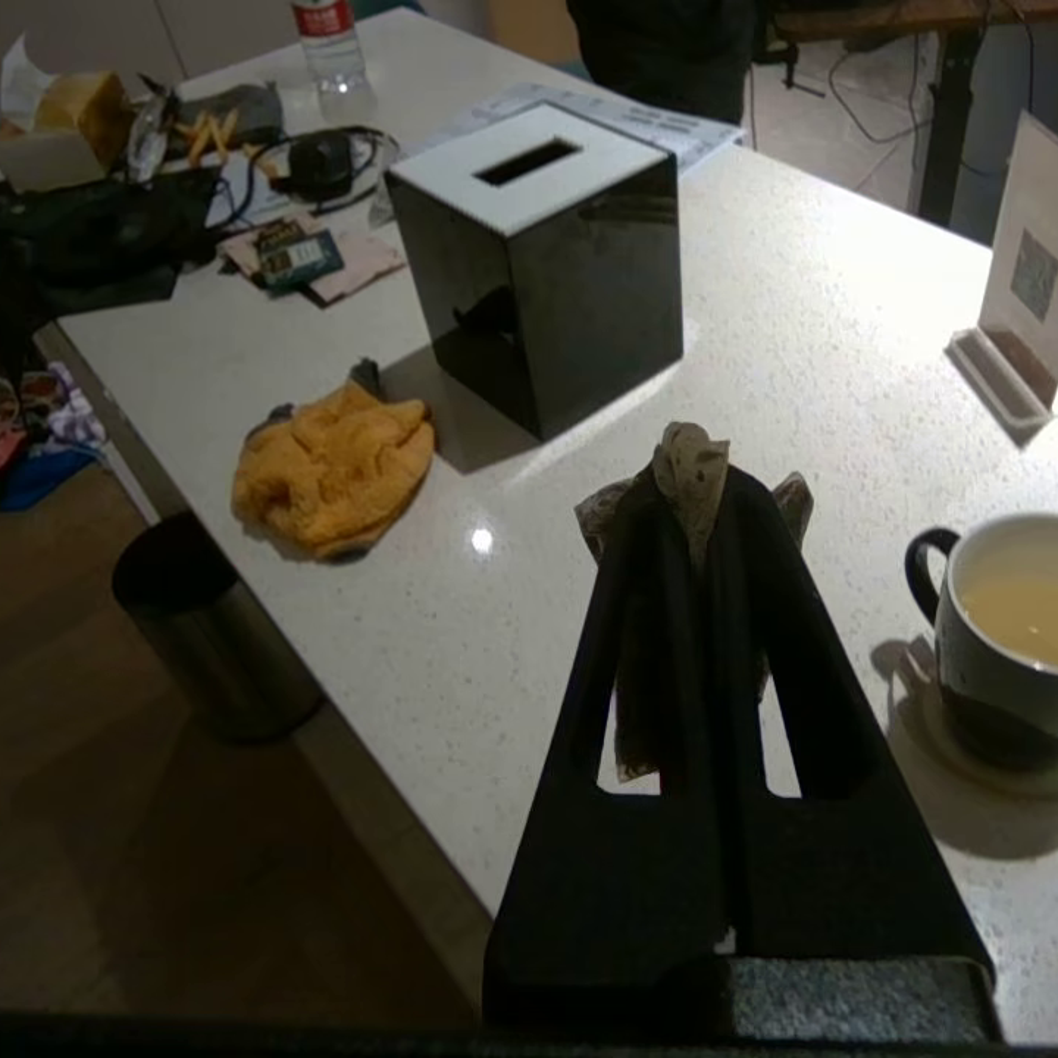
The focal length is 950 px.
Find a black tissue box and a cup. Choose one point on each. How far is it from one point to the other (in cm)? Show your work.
Black tissue box: at (537, 200), depth ≈ 57.2 cm
Cup: at (1054, 612), depth ≈ 42.6 cm
Difference across the image ≈ 34.3 cm
Depth difference = 57.2 - 42.6 = 14.6 cm
Straight-line distance = √(difference across the image² + depth difference²) = √(34.3² + 14.6²) = 37.3 cm
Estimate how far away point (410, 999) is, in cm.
117.0
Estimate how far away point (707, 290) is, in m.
0.748
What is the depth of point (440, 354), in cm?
69.8
